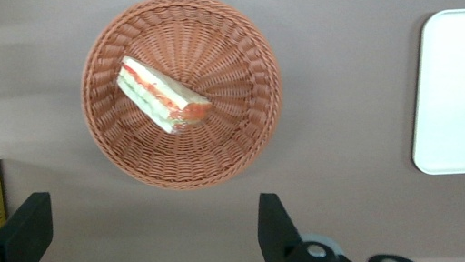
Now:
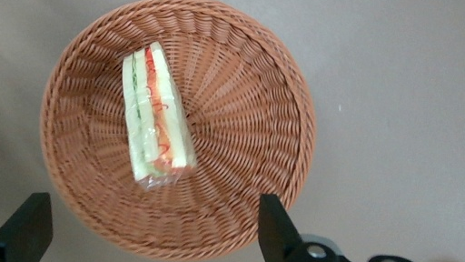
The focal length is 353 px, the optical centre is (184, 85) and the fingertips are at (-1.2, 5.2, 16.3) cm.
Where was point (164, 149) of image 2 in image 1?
[170, 105]
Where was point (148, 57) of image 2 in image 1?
[127, 68]
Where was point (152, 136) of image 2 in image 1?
[158, 104]
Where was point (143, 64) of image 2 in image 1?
[127, 73]
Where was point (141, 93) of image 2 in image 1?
[138, 89]
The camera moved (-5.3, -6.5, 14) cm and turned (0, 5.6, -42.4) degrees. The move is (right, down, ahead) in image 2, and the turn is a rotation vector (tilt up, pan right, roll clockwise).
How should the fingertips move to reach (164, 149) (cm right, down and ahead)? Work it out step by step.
In image 1: (170, 105)
Lens distortion: small
Without the rotation = (170, 105) rotated by (0, -5.6, 42.4) degrees = (128, 78)
Disparity in y = 78 − 149 = -71 px
Pixels from centre = 78 − 85 = -7 px
Depth = (focal length × move down − pixels from centre × move ahead) / disparity = (353 × (-6.5) − (-7) × 14) / (-71) = (-2294.5 − (-98)) / (-71) = -2196.5 / (-71) = 30.9 cm
Right of the camera = (x − centre x) × depth / focal length = (164 − 184) × 30.9 / 353 = -1.8 cm
Down from the camera = (y − centre y) × depth / focal length = (149 − 85) × 30.9 / 353 = 5.6 cm
Offset = (right, down, depth) − fingertips = (-1.8, 5.6, 30.9) − (-1.2, 5.2, 16.3) = (-0.6, 0.4, 14.6) cm
Between the fingers? no
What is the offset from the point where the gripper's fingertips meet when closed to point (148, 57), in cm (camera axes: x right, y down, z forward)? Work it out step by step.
In image 1: (127, 68)
Lens distortion: small
Without the rotation = (127, 68) rotated by (0, -5.6, 42.4) degrees = (121, 21)
Disparity in y = 21 − 57 = -36 px
Pixels from centre = 21 − 85 = -64 px
Depth = (focal length × move down − pixels from centre × move ahead) / disparity = (353 × (-6.5) − (-64) × 14) / (-36) = (-2294.5 − (-896)) / (-36) = -1398.5 / (-36) = 38.8 cm
Right of the camera = (x − centre x) × depth / focal length = (148 − 184) × 38.8 / 353 = -4.0 cm
Down from the camera = (y − centre y) × depth / focal length = (57 − 85) × 38.8 / 353 = -3.1 cm
Offset = (right, down, depth) − fingertips = (-4.0, -3.1, 38.8) − (-1.2, 5.2, 16.3) = (-2.8, -8.3, 22.5) cm
Between the fingers? no
